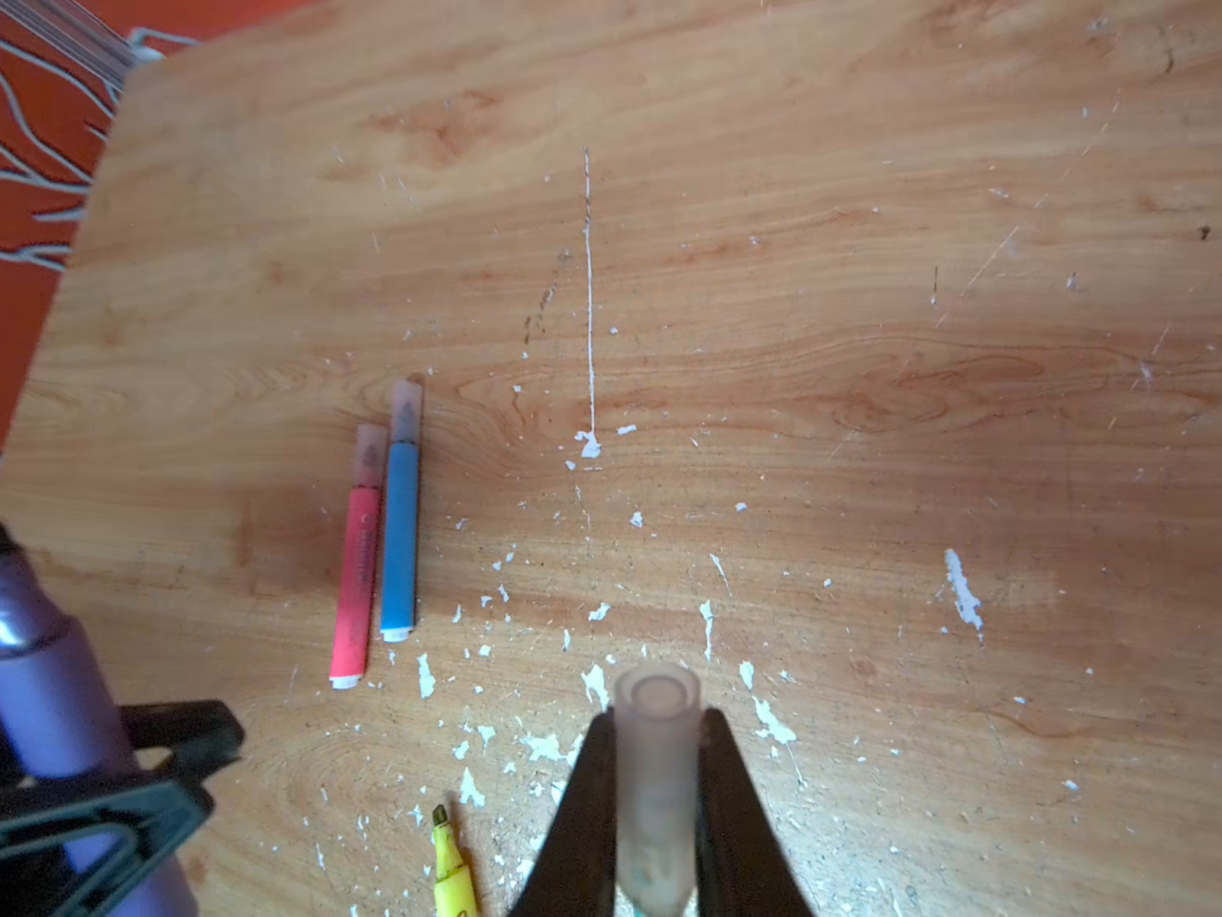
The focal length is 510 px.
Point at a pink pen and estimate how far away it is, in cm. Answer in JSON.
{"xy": [362, 526], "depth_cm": 29.0}
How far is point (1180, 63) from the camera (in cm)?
21.7
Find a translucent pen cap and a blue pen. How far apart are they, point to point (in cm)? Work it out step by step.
Translucent pen cap: pixel (372, 434), depth ≈ 30.5 cm
Blue pen: pixel (402, 482), depth ≈ 28.6 cm
Difference across the image ≈ 3.7 cm
Depth difference = 30.5 - 28.6 = 1.9 cm
Straight-line distance = √(difference across the image² + depth difference²) = √(3.7² + 1.9²) = 4.2 cm
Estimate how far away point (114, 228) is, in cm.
46.9
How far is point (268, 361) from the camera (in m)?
0.360
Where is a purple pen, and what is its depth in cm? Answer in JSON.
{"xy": [56, 711], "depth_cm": 11.3}
